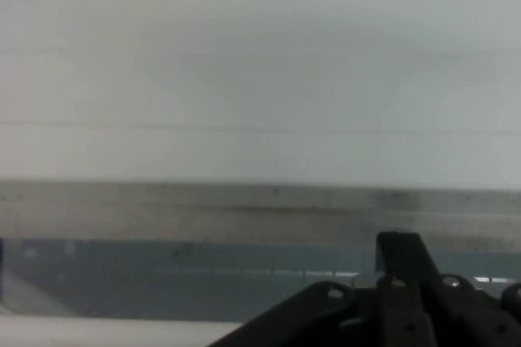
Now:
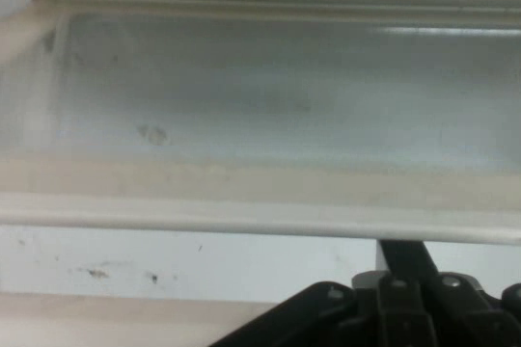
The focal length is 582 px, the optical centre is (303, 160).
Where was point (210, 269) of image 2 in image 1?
out of view
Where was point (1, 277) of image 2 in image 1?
out of view
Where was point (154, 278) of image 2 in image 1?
out of view
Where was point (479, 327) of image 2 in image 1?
on the gripper
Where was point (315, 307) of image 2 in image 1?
on the gripper
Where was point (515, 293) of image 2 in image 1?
on the gripper
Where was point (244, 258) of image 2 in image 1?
out of view
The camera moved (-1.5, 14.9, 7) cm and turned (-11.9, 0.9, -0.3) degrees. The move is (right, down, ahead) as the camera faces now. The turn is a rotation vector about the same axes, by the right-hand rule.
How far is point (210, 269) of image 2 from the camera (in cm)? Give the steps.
In image 1: out of view, so can't triangulate
Depth ~ 36.4 cm
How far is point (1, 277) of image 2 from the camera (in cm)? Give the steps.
In image 1: out of view, so can't triangulate
Depth ~ 36.6 cm
